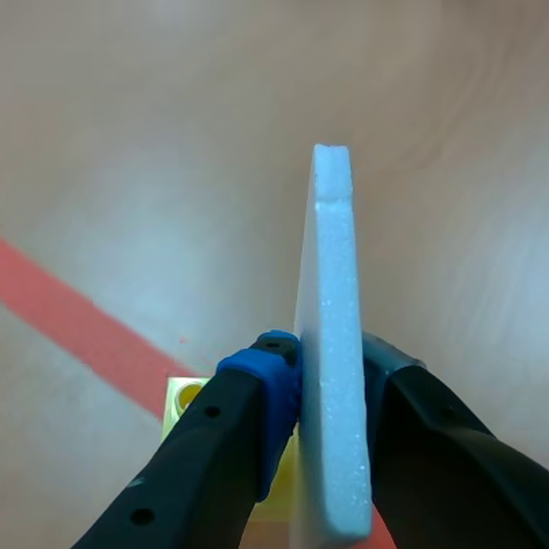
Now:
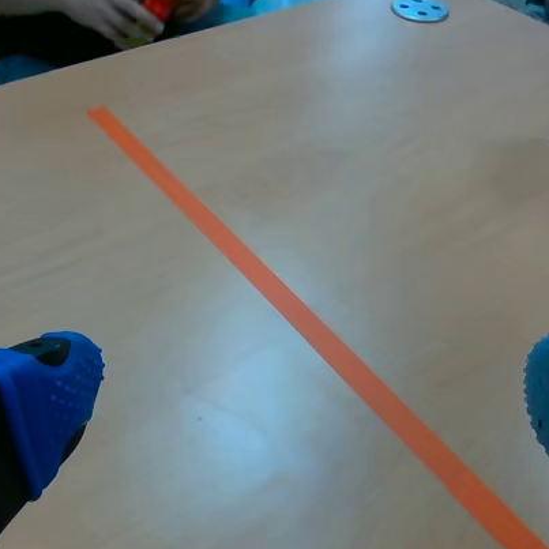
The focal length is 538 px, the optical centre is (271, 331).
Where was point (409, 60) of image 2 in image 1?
out of view
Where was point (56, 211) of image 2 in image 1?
out of view
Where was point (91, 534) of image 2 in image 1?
out of view
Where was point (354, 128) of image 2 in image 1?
out of view
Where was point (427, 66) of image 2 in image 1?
out of view
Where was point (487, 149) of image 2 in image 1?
out of view
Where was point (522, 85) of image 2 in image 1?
out of view
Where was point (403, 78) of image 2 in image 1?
out of view
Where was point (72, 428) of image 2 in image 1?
on the gripper
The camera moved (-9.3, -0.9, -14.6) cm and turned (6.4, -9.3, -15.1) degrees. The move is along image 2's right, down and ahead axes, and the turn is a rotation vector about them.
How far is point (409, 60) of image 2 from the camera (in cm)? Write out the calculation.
Match in image 1: out of view, so can't triangulate
Depth by eye ≈ 58.0 cm
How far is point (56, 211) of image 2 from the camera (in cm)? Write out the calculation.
Match in image 1: out of view, so can't triangulate
Depth by eye ≈ 41.9 cm
